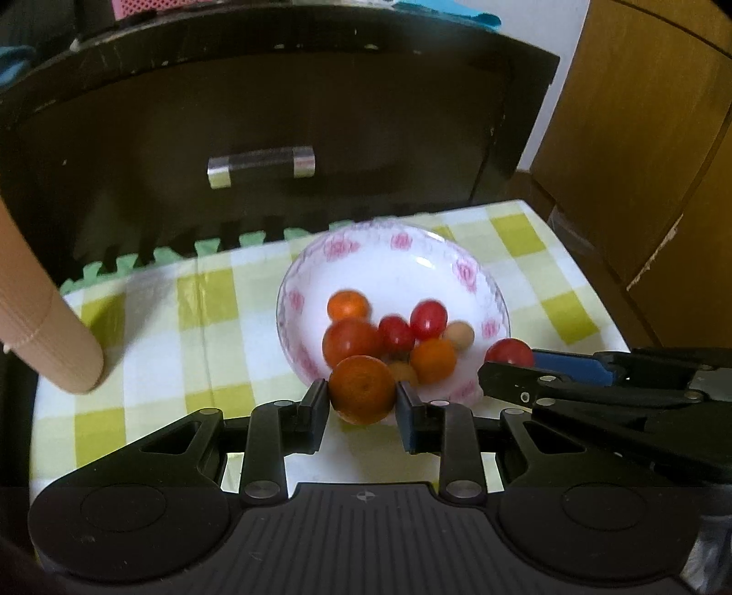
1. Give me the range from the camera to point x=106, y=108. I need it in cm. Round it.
17 centimetres.
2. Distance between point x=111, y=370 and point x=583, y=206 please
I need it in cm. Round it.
94 centimetres.
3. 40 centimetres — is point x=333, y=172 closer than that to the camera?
Yes.
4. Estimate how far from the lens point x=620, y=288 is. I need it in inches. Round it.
25 inches.
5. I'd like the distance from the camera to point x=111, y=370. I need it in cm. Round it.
23 centimetres.
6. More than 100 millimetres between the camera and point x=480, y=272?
Yes.
